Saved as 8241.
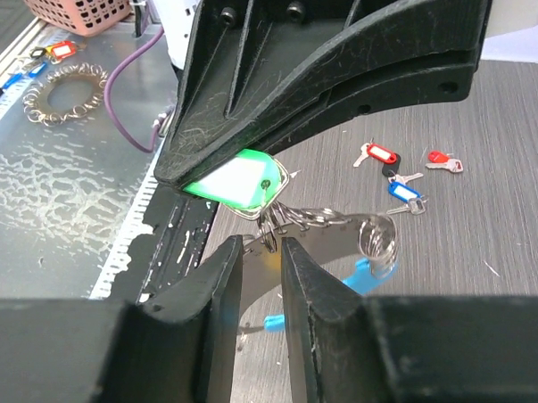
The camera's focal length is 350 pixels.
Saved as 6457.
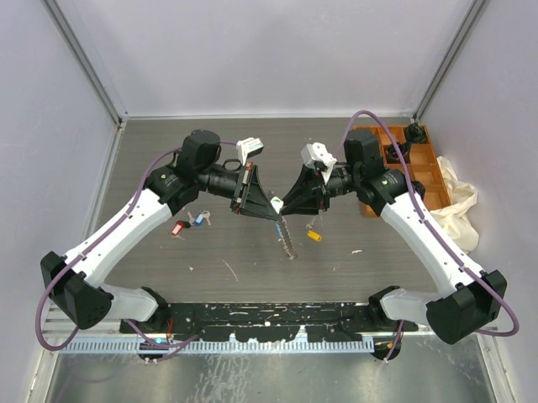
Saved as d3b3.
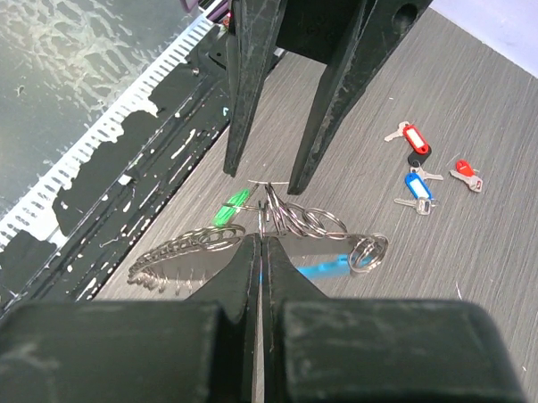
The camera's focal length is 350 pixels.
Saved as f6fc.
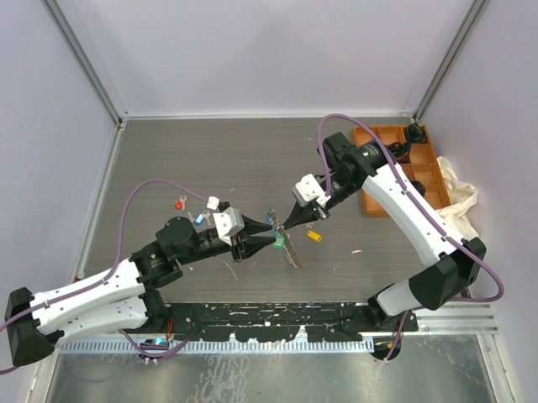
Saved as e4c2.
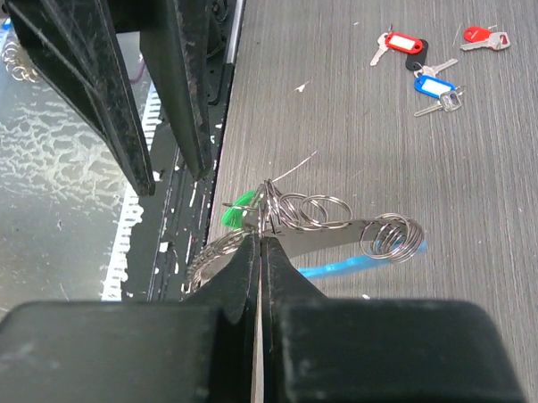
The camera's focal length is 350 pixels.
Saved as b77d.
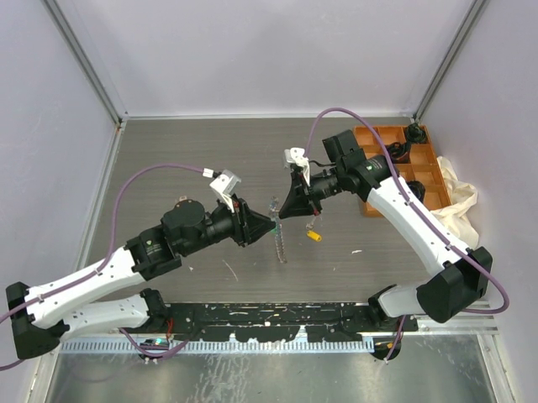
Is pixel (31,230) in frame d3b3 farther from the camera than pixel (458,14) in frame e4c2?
No.
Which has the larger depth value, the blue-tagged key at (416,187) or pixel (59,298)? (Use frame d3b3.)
The blue-tagged key at (416,187).
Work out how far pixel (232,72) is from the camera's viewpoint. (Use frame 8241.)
5.4 inches.
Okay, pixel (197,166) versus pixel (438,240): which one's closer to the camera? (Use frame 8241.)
Pixel (197,166).
